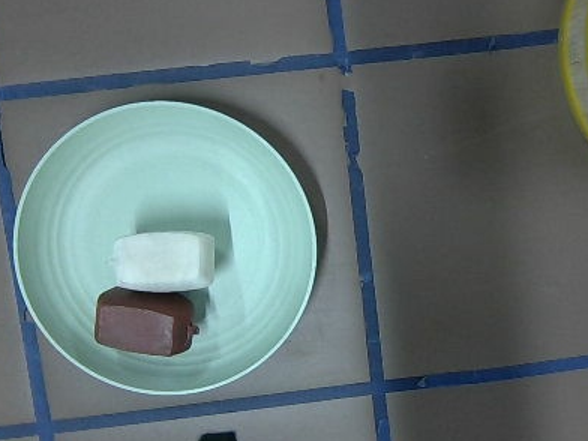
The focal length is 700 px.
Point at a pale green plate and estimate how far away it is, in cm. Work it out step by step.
Position in the image: (150, 165)
Edge pixels: (15, 248), (315, 248)
Size in pixels = 315 − 15 = 300 px
True size ≈ 19.8 cm
Distance from the camera = focal length × true size / size in pixels = 700 × 19.8 / 300 = 46.2 cm
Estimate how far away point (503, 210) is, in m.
0.502
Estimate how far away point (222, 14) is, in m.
0.475
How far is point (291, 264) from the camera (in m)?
0.487
